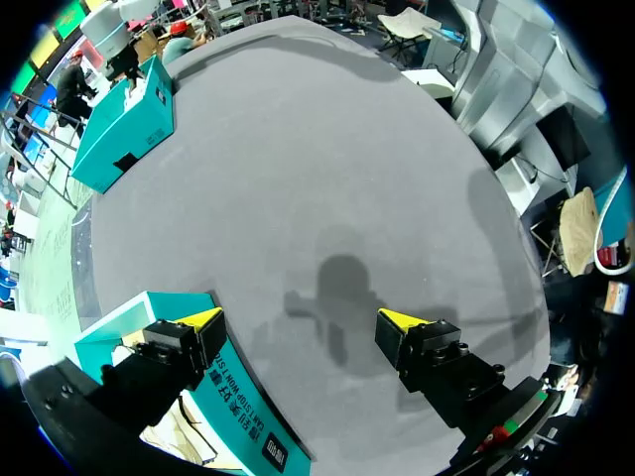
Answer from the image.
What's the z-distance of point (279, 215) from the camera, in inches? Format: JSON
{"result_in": 12.6}
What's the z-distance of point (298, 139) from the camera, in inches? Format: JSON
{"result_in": 13.9}
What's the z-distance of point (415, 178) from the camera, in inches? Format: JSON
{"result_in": 12.7}
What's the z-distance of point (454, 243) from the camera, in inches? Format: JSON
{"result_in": 11.5}
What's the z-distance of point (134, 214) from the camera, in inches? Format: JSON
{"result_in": 13.4}
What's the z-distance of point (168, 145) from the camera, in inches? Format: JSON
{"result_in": 14.9}
